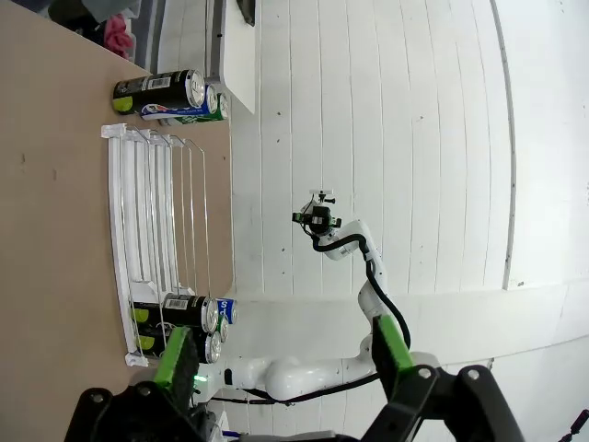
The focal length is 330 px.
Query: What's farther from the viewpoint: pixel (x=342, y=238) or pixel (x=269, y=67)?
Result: Pixel (x=269, y=67) is further.
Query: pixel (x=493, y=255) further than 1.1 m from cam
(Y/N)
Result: Y
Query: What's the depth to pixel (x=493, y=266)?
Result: Close to 2.02 m.
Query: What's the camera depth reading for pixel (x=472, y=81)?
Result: 1.90 m from the camera.
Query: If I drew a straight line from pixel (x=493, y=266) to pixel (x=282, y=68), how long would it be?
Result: Best guess: 1.94 m.
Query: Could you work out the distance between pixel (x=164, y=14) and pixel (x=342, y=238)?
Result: My estimate is 2.14 m.
